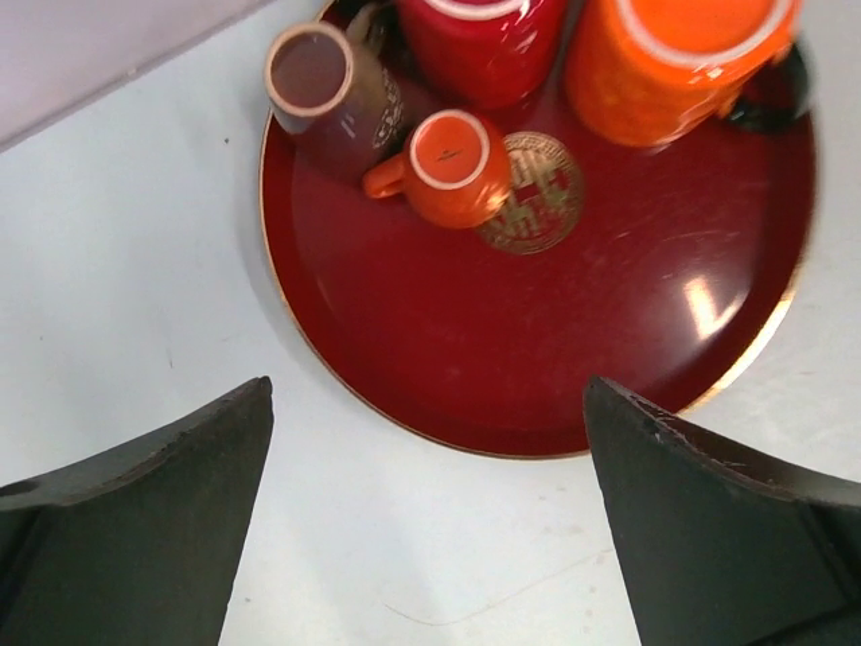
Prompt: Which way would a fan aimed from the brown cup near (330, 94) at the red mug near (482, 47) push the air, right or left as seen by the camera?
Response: right

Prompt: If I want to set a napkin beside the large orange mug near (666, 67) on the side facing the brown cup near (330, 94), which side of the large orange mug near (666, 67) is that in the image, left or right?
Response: left

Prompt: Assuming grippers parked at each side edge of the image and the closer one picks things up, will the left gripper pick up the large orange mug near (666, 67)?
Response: no

